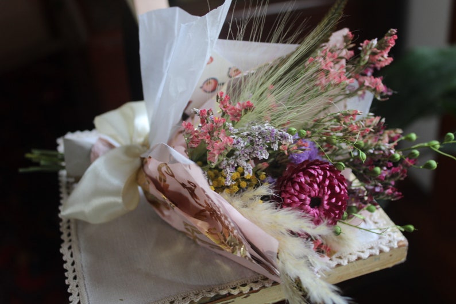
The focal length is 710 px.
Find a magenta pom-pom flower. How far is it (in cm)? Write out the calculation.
Location: (315, 191)
Edges: (283, 174), (346, 207)
Size in pixels = sqrt((346 - 283)^2 + (207 - 174)^2) = 71 px
Physical size ≈ 5.0 cm
Depth = focal length * physical size / size in pixels = 710 * 5.0 / 71 = 50.0 cm
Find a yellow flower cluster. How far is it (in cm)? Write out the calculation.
Location: (235, 180)
Edges: (210, 181), (265, 178)
Size in pixels = sqrt((265 - 210)^2 + (181 - 178)^2) = 55 px
Physical size ≈ 4.0 cm
Depth = focal length * physical size / size in pixels = 710 * 4.0 / 55 = 51.6 cm
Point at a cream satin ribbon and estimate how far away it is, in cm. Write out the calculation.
Location: (112, 168)
Edges: (91, 222), (140, 102)
Size in pixels = sqrt((140 - 91)^2 + (222 - 102)^2) = 130 px
Physical size ≈ 10.4 cm
Depth = focal length * physical size / size in pixels = 710 * 10.4 / 130 = 56.8 cm
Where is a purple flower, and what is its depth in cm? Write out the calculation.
Location: (304, 152)
Edges: (289, 159), (317, 147)
Size in pixels = sqrt((317 - 289)^2 + (159 - 147)^2) = 30 px
Physical size ≈ 2.3 cm
Depth = focal length * physical size / size in pixels = 710 * 2.3 / 30 = 54.4 cm
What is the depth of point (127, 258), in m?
0.552
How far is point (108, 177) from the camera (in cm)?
56.9
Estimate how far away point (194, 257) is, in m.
0.551
